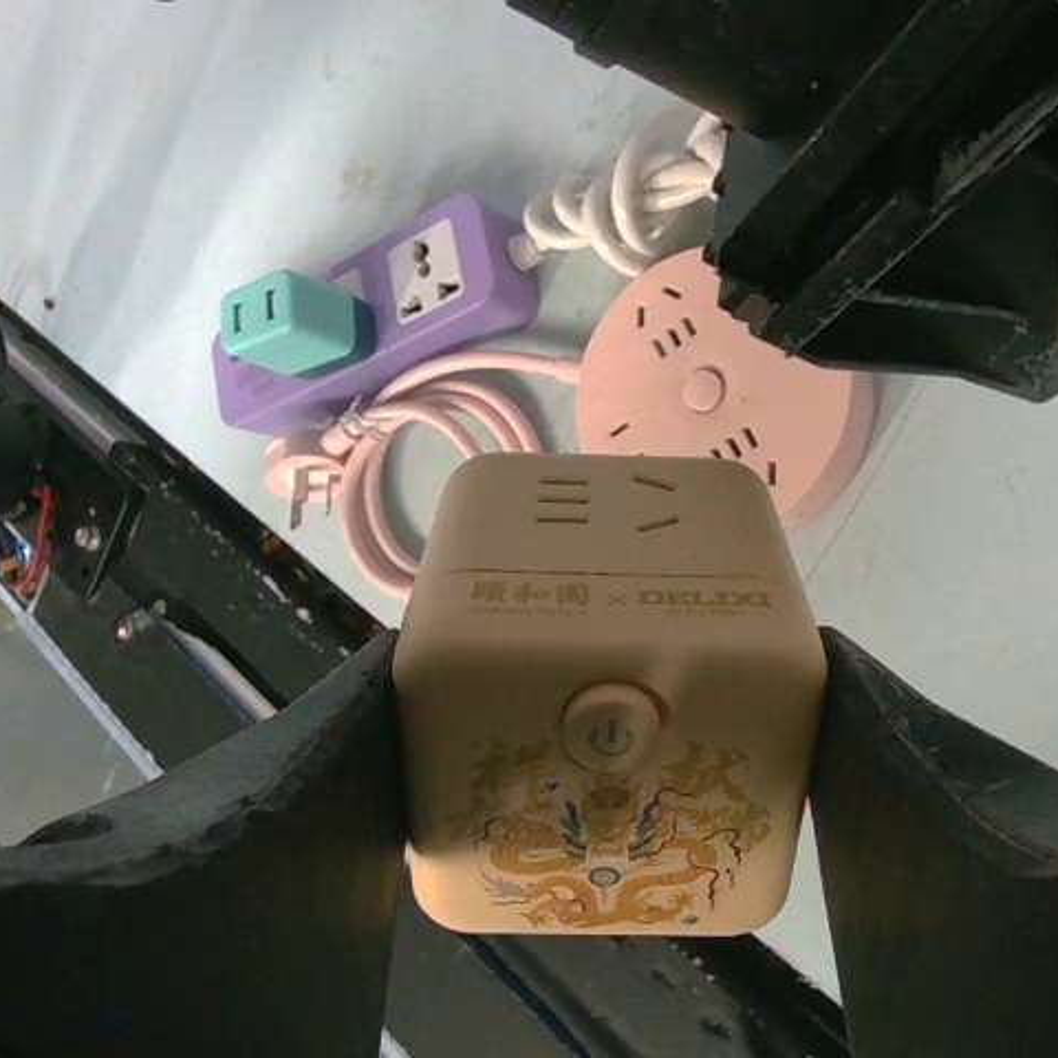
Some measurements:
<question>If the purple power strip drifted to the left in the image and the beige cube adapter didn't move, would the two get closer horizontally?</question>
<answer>no</answer>
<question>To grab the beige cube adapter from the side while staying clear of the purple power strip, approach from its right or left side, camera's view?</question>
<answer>right</answer>
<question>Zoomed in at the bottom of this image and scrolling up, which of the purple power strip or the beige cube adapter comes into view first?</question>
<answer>the beige cube adapter</answer>
